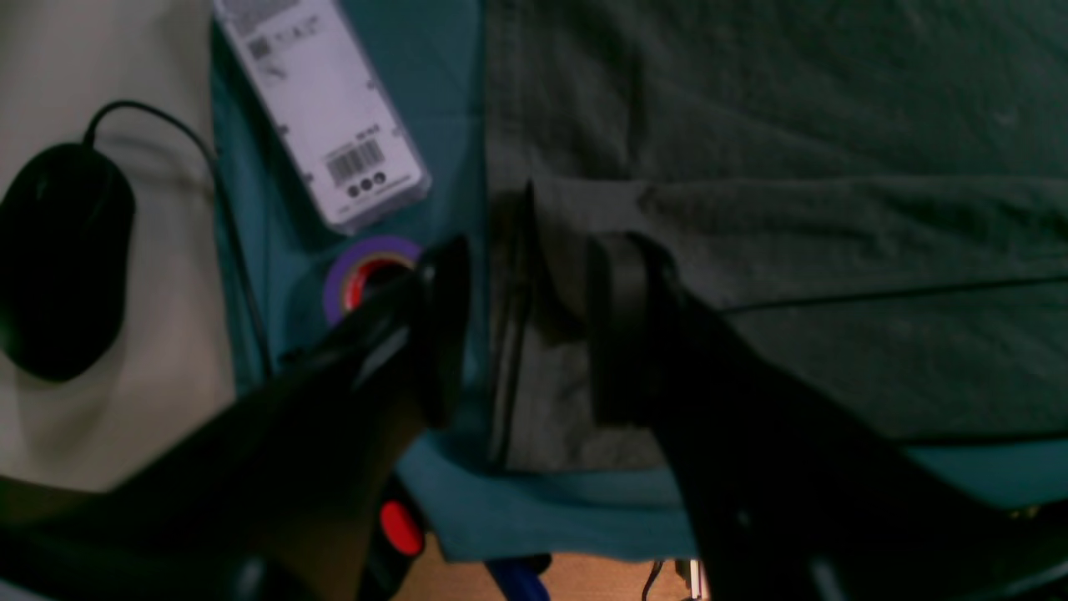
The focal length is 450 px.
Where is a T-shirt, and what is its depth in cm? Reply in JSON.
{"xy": [793, 168], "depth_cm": 19.4}
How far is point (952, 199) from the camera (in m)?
0.190
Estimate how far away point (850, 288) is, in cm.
19.3
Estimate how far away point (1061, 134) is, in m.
0.187
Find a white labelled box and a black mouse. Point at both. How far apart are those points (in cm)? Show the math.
White labelled box: at (326, 109), depth ≈ 19.0 cm
Black mouse: at (57, 250), depth ≈ 19.8 cm
Gap in the image plane ≈ 13.8 cm
Depth gap = 19.8 - 19.0 = 0.8 cm
Distance = √(gap in the image plane² + depth gap²) = √(13.8² + 0.8²) = 13.8 cm
